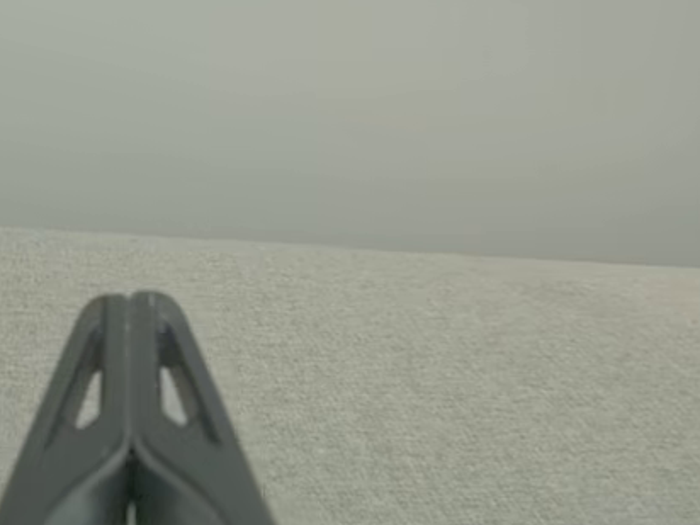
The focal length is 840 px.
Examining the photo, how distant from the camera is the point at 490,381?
0.405 meters

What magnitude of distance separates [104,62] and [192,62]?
0.227 feet

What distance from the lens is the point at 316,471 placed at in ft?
1.035

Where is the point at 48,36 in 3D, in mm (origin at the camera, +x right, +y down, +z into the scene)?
(-223, -175, 601)

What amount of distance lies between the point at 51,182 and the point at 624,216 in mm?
509

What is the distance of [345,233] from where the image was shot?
30.27 inches

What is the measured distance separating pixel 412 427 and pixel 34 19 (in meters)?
0.428

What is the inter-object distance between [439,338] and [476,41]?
351mm

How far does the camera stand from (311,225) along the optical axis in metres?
0.754

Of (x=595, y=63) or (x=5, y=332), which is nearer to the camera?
(x=5, y=332)

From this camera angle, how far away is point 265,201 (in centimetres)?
72.8

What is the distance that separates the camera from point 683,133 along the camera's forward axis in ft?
2.637

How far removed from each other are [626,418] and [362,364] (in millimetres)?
115

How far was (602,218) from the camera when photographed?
0.831 metres

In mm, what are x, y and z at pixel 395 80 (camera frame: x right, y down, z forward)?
(34, -146, 702)

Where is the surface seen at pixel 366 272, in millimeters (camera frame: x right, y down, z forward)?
(8, 5, 488)

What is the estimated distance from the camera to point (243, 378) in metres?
0.353

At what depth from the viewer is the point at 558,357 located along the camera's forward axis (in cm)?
44.5

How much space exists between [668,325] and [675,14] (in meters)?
0.326
